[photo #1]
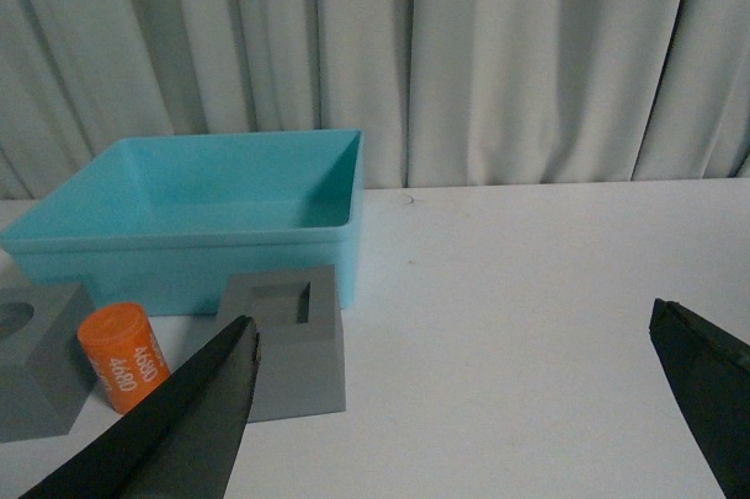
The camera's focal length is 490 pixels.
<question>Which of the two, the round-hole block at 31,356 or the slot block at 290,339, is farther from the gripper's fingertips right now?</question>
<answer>The round-hole block.</answer>
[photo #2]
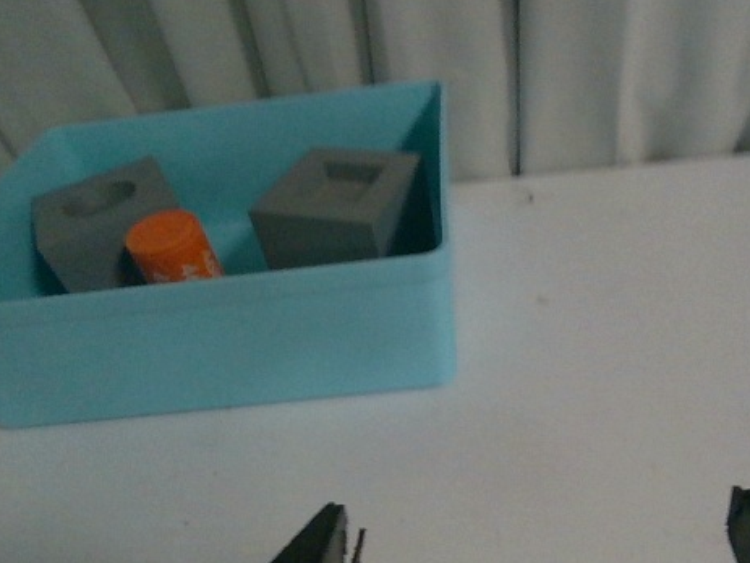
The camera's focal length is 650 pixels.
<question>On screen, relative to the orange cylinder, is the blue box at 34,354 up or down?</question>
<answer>Down.</answer>
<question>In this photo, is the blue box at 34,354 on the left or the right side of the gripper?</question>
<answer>Left.</answer>
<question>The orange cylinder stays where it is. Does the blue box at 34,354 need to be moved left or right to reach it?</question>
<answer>Right.</answer>
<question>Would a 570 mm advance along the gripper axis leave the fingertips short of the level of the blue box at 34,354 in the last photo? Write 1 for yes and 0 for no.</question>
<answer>0</answer>
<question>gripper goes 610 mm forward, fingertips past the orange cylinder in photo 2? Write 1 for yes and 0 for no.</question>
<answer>1</answer>
